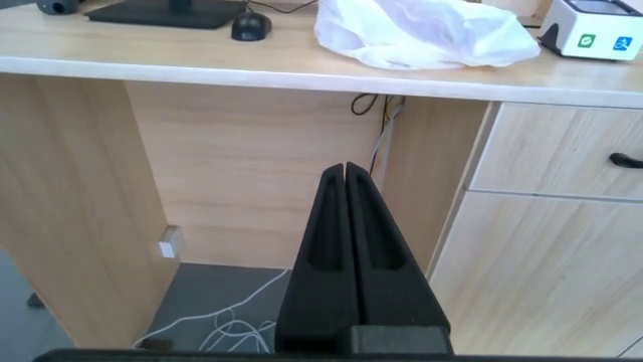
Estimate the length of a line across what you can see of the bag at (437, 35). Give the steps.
Real span ≈ 24.6 cm
Edge pixels: (315, 35), (529, 35)
Apparent span = 529 - 315 = 214 px
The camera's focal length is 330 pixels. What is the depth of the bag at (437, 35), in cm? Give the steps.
Distance = focal length * real span / apparent span = 330 * 24.6 / 214 = 37.9 cm
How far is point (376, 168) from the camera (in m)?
1.014
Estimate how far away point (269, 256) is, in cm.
134.2
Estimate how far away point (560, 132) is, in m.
0.410
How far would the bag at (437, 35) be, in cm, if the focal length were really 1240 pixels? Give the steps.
Distance = focal length * real span / apparent span = 1240 * 24.6 / 214 = 142.5 cm
